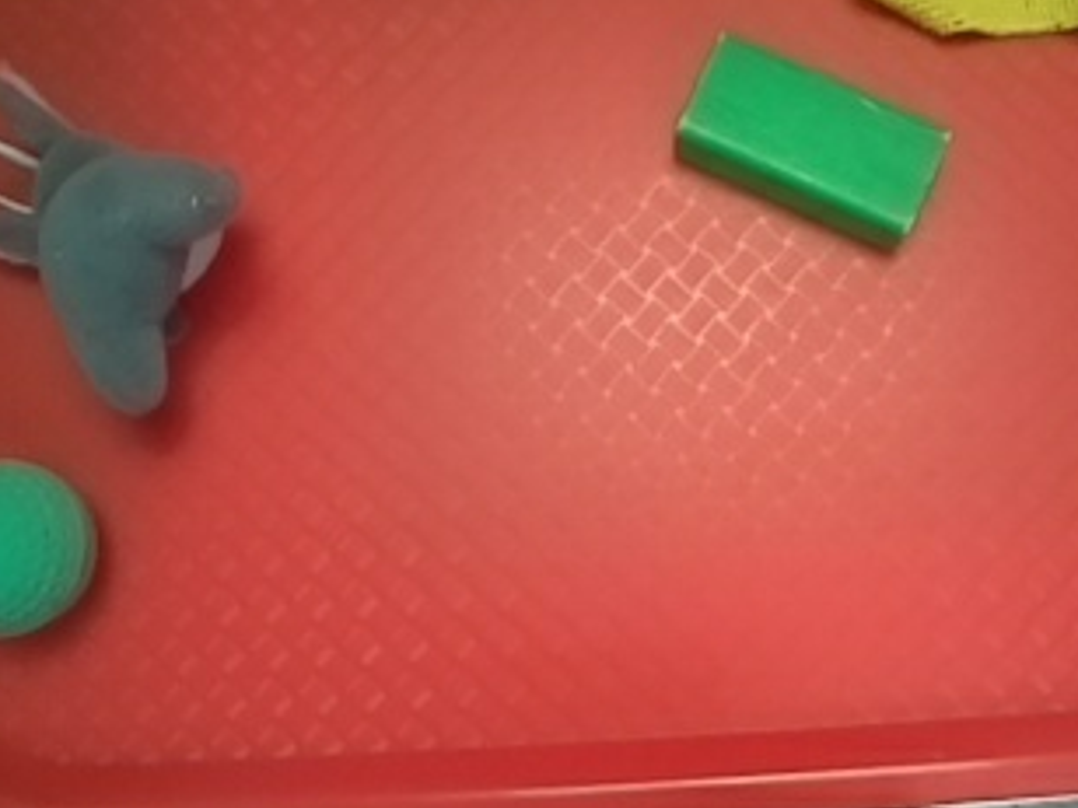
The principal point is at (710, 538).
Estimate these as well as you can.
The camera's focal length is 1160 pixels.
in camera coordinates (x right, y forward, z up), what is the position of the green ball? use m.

(-0.157, 0.251, -0.002)

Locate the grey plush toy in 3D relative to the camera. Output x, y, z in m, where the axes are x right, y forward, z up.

(-0.122, 0.234, 0.061)

